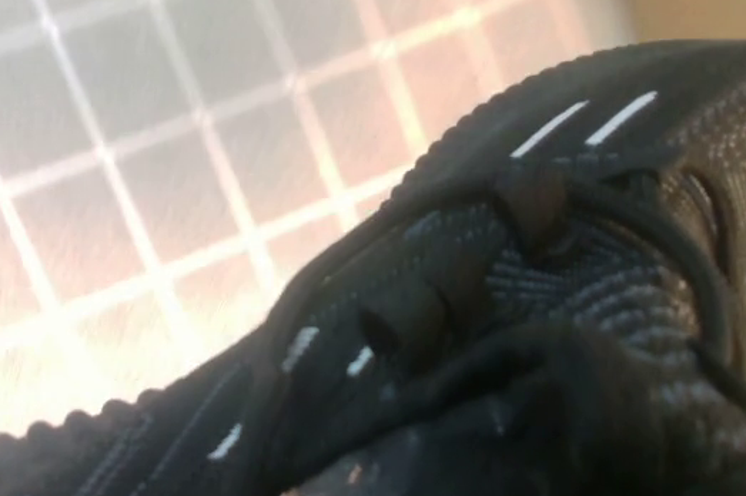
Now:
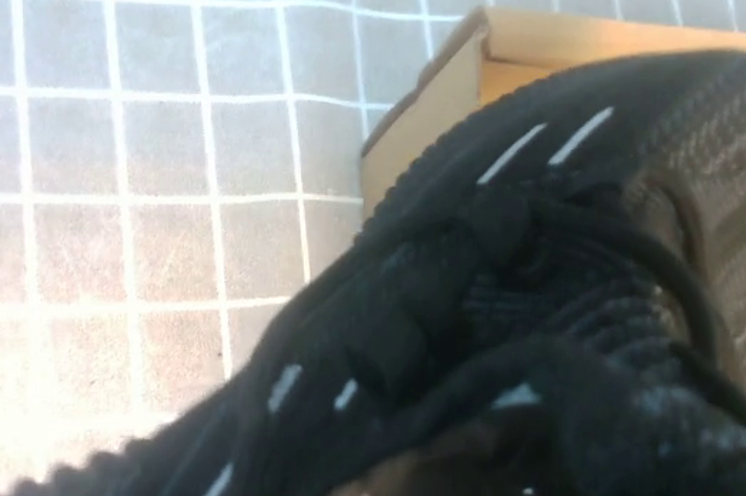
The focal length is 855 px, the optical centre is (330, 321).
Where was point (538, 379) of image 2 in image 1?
moved
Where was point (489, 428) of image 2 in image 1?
moved
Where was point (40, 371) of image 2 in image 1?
[320, 147]
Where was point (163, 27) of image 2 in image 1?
out of view
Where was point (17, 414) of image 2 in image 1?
[316, 194]
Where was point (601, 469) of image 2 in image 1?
moved
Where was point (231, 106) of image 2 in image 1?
out of view
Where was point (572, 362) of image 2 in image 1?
moved
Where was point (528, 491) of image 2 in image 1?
moved
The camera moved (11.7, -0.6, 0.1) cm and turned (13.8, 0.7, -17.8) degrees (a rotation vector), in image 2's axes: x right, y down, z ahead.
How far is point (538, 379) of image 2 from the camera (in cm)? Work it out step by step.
Match in image 1: it moved, so can't triangulate
Depth by eye ~ 10.8 cm
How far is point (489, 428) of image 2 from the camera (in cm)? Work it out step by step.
Match in image 1: it moved, so can't triangulate
Depth by eye ~ 10.9 cm
